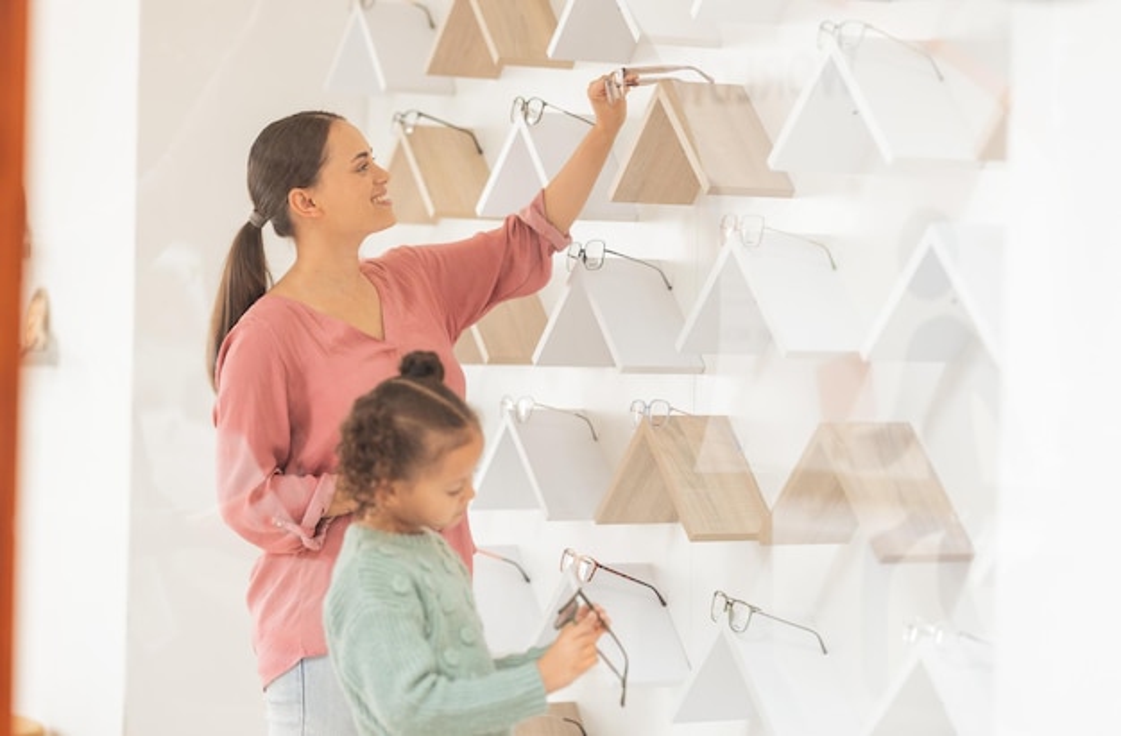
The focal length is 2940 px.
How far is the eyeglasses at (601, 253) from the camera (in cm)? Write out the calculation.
Edges: (566, 253), (669, 279)
Real size ≈ 20.0 cm
Size in pixels = √((669 - 566)² + (279 - 253)²) = 106 px
Depth = focal length · real size / size in pixels = 2940 · 20.0 / 106 = 554.7 cm
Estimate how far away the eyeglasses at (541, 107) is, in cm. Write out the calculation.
Edges: (511, 117), (592, 120)
Real size ≈ 15.3 cm
Size in pixels = √((592 - 511)² + (120 - 117)²) = 81 px
Depth = focal length · real size / size in pixels = 2940 · 15.3 / 81 = 555.3 cm
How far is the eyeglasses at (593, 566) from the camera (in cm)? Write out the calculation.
Edges: (561, 558), (667, 604)
Real size ≈ 21.5 cm
Size in pixels = √((667 - 561)² + (604 - 558)²) = 116 px
Depth = focal length · real size / size in pixels = 2940 · 21.5 / 116 = 544.9 cm
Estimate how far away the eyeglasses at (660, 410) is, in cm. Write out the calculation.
Edges: (633, 415), (691, 412)
Real size ≈ 10.8 cm
Size in pixels = √((691 - 633)² + (415 - 412)²) = 58 px
Depth = focal length · real size / size in pixels = 2940 · 10.8 / 58 = 547.4 cm
